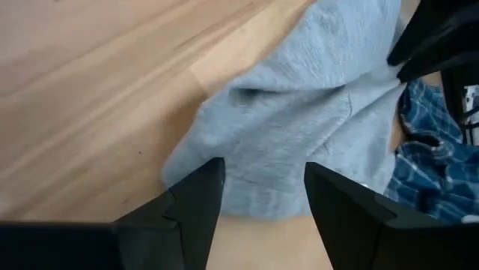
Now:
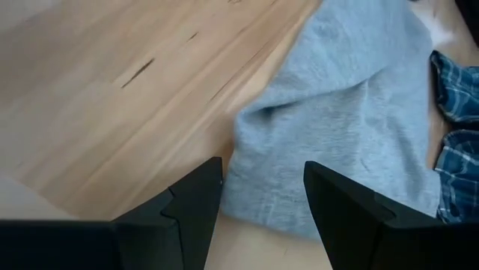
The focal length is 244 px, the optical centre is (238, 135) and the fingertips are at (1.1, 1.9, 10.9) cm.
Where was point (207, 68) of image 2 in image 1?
[176, 12]
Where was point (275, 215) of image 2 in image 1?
[232, 197]
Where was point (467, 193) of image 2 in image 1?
[408, 199]
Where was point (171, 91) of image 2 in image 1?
[125, 25]
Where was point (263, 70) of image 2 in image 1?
[241, 35]
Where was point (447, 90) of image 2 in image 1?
[411, 101]
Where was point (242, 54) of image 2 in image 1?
[219, 8]
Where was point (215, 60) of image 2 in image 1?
[187, 6]
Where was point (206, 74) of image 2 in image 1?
[173, 19]
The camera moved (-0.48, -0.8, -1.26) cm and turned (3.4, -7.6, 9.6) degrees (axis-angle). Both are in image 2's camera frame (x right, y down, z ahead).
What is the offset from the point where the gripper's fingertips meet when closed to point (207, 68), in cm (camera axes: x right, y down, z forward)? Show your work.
Same point in image 1: (176, 12)
Lens distortion: small
Corrected for the turn = (176, 12) rotated by (-3.4, 7.6, -9.6) degrees = (193, 41)
Disparity in y = 41 − 68 = -27 px
Pixels from centre = 41 − 135 = -94 px
Depth = (focal length × move down − pixels from centre × move ahead) ÷ disparity = (244 × (-0.8) − (-94) × (-1.26)) ÷ (-27) = (-195.2 − 118.44) ÷ (-27) = -313.64 ÷ (-27) = 11.6 cm
Right of the camera = (x − centre x) × depth ÷ focal length = (207 − 238) × 11.6 ÷ 244 = -1.5 cm
Down from the camera = (y − centre y) × depth ÷ focal length = (68 − 135) × 11.6 ÷ 244 = -3.2 cm
Offset = (right, down, depth) − fingertips = (-1.5, -3.2, 11.6) − (1.1, 1.9, 10.9) = (-2.6, -5.1, 0.7) cm
Would closing now pinch that exact spot? no
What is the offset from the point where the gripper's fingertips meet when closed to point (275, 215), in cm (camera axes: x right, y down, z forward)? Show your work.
Same point in image 1: (232, 197)
Lens distortion: small
Corrected for the turn = (232, 197) rotated by (-3.4, 7.6, -9.6) degrees = (276, 211)
Disparity in y = 211 − 215 = -4 px, too small to triangulate
Depth ≈ 12.5 cm
Right of the camera = (x − centre x) × depth ÷ focal length = (275 − 238) × 12.5 ÷ 244 = 1.9 cm
Down from the camera = (y − centre y) × depth ÷ focal length = (215 − 135) × 12.5 ÷ 244 = 4.1 cm
Offset = (right, down, depth) − fingertips = (1.9, 4.1, 12.5) − (1.1, 1.9, 10.9) = (0.8, 2.2, 1.6) cm
Would closing now pinch that exact spot? no
